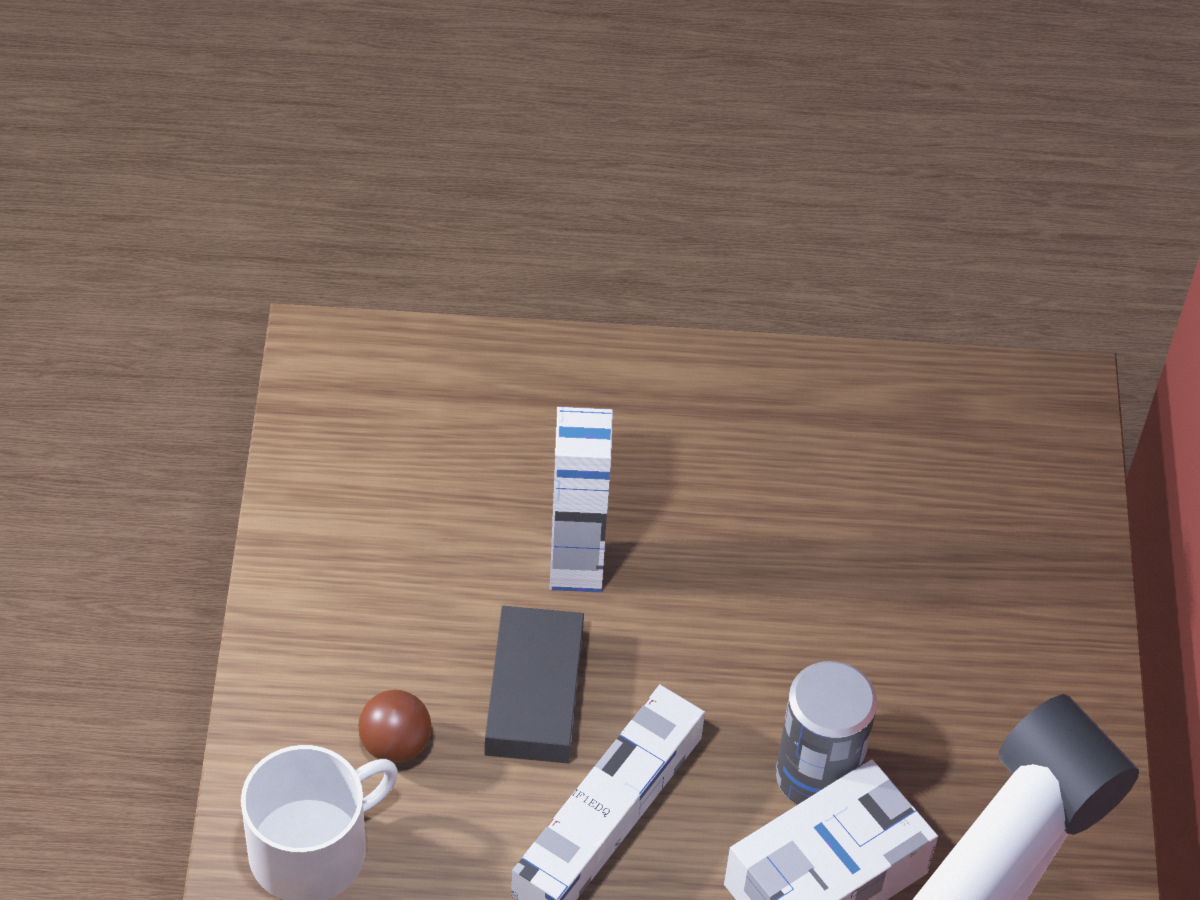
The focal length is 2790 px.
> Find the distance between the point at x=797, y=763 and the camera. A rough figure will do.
2.1 m.
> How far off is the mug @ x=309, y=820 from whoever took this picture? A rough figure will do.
2.1 m.
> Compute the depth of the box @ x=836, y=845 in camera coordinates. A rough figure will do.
2.1 m.
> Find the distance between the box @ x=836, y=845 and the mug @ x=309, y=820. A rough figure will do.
0.4 m.
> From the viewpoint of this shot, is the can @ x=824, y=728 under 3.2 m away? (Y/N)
Y.
